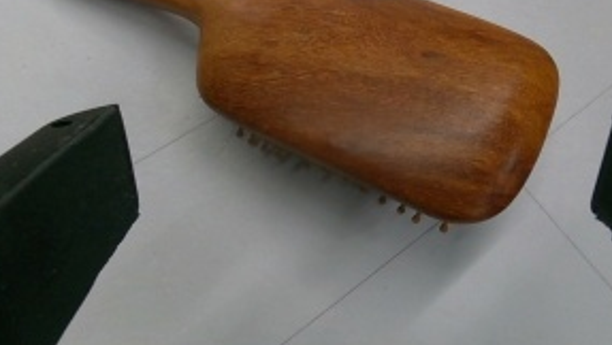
1. Let me know how far beyond pixel (250,309) pixel (20,67) sits along the viewing direction.
~2.9 centimeters.
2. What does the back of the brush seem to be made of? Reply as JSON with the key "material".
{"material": "wood"}
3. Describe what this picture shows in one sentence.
A brown wooden paddle hairbrush lies bristle-side down on a pale surface with thin lines, with dark gripper fingers at the left and right edges.
4. what is distance of pixel (331,58) to the camera
~16.4 centimeters.
5. which is nearer, pixel (60,37) or the hairbrush at (363,81)
The hairbrush at (363,81).
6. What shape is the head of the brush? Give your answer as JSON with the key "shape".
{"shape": "rounded rectangle"}
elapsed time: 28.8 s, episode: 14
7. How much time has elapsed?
28.8 s
